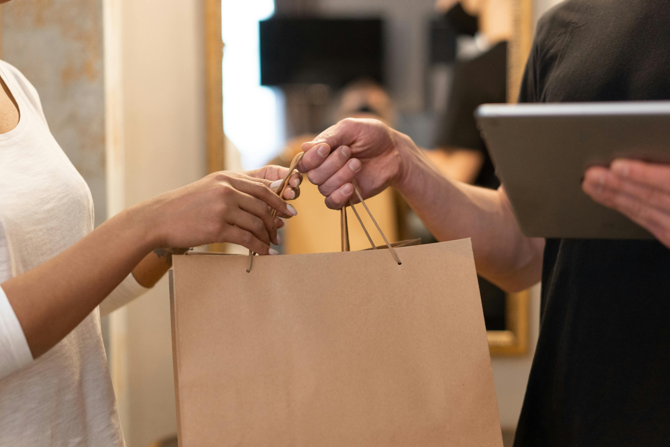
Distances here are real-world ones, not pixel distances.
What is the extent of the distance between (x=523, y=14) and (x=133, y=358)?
1407 mm

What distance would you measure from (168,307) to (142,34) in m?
0.78

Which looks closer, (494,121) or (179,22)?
(494,121)

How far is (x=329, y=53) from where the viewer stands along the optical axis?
5.02 ft

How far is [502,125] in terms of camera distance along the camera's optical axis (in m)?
0.46

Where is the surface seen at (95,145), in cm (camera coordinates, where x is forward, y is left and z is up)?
(139, 59, 19)

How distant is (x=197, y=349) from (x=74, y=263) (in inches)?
5.8

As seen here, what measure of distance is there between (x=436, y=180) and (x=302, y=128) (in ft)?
2.54

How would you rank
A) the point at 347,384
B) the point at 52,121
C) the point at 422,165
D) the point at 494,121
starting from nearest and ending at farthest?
1. the point at 494,121
2. the point at 347,384
3. the point at 422,165
4. the point at 52,121

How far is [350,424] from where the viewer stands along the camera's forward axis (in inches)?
23.4

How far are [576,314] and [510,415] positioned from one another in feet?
3.21

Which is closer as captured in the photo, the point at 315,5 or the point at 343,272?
the point at 343,272

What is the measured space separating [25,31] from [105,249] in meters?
1.05

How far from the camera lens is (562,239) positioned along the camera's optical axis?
0.75 m

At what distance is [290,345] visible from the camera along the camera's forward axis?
1.95ft

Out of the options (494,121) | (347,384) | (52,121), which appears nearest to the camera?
(494,121)

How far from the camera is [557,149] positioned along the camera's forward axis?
483 mm

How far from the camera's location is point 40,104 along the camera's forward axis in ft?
2.75

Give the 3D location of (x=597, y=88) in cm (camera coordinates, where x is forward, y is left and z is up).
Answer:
(71, -33, 17)

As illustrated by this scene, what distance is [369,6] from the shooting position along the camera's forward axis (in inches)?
59.8

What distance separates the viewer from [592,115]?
17.1 inches

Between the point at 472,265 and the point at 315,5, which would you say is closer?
the point at 472,265

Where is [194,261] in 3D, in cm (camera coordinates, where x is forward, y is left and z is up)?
(59, 15, -4)
